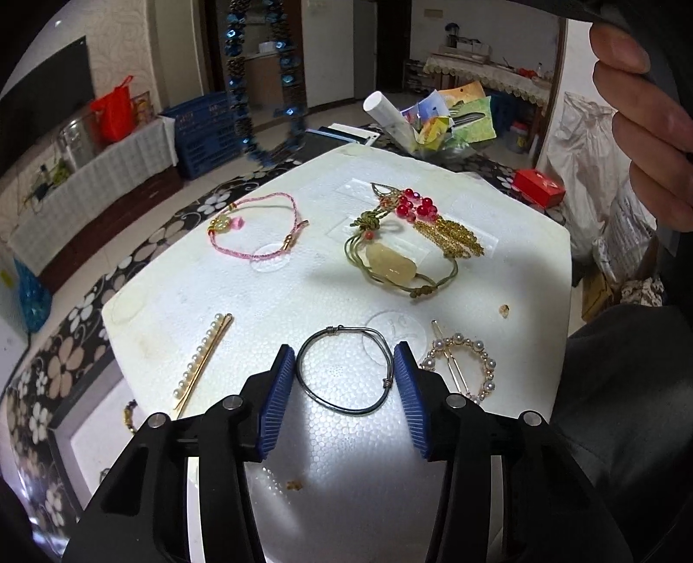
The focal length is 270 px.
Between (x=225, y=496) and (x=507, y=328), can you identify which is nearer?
(x=225, y=496)

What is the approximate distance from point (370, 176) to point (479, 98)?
0.453m

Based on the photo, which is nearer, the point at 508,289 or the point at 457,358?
the point at 457,358

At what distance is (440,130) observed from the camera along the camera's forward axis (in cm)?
41.7

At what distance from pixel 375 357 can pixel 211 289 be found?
0.362 ft

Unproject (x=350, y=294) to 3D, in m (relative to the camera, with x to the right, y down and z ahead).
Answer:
(0.002, 0.005, 0.152)

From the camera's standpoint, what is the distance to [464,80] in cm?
179.2

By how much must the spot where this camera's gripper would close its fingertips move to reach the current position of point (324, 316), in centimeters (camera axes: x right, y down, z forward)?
(-1.2, -1.9, 1.3)

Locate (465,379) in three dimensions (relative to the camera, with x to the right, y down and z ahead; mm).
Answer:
(59, 46, 117)

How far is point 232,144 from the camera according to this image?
1517 mm

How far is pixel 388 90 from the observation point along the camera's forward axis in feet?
10.550

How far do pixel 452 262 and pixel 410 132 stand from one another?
1.280 ft

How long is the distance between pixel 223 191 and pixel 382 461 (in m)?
0.476

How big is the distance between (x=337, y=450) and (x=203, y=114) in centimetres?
180.5

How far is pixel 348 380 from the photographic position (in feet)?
0.394

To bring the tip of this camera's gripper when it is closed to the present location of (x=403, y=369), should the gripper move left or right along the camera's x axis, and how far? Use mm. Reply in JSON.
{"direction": "right", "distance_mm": 24}

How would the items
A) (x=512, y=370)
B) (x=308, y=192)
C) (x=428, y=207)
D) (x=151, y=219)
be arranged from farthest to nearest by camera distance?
(x=151, y=219) > (x=308, y=192) > (x=428, y=207) > (x=512, y=370)

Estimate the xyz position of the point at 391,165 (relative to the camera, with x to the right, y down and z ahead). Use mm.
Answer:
(48, -131, 265)

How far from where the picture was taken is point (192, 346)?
5.12 inches

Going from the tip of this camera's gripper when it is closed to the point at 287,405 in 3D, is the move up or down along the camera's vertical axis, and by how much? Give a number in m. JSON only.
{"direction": "down", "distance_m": 0.020}

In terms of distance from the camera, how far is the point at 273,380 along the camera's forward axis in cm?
9.1

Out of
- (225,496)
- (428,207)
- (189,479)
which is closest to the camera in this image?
(225,496)

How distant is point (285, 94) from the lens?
0.076m

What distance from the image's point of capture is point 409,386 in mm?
93

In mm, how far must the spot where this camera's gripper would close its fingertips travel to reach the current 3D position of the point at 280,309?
46

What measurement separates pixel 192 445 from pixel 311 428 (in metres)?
0.056

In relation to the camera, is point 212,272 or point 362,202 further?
point 362,202
